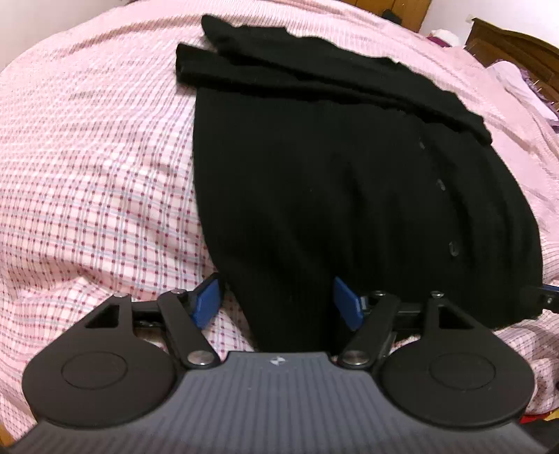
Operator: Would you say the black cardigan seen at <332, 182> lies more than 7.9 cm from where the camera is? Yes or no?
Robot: Yes.
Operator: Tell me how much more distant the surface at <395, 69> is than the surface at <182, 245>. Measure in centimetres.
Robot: About 26.1 cm.
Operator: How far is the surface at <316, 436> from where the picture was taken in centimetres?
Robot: About 3.7 cm.
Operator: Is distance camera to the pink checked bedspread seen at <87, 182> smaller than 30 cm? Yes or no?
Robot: Yes.
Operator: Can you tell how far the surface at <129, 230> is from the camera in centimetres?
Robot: About 12.3 cm.
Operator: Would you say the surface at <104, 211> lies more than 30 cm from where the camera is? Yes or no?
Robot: No.
